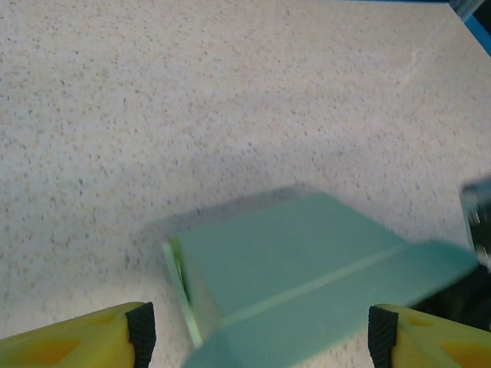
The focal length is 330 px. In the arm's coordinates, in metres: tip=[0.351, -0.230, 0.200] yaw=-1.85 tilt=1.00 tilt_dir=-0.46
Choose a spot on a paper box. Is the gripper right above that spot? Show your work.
Paper box: at (280, 259)
Where the gripper would land: (214, 346)
Offset right in the image ~ 0.044 m
Offset up in the image ~ 0.056 m
Image right, in the arm's axes = (cos(yaw), sin(yaw)) = (cos(-1.85), sin(-1.85)) = (-0.276, -0.961)
Image up, in the arm's axes = (-sin(yaw), cos(yaw)) = (0.961, -0.276)
Move = offset right * image right + offset up * image up = 0.044 * (-0.276, -0.961) + 0.056 * (0.961, -0.276) = (0.042, -0.058) m
Goal = tip + move = (0.351, -0.230) + (0.042, -0.058) = (0.393, -0.288) m
Distance to move = sqrt(0.042**2 + (-0.058)**2) = 0.072 m
Lined up (within 0.02 m)? 0.072 >= 0.02, so no
